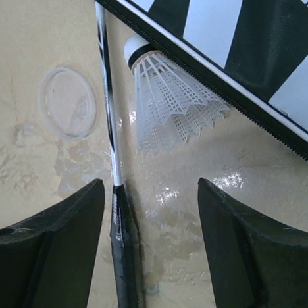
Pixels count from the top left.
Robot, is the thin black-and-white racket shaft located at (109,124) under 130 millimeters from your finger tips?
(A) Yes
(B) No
A
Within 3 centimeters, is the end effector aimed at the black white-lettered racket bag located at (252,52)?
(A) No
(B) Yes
A
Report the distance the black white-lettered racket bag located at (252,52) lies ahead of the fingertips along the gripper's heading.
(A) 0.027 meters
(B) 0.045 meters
B
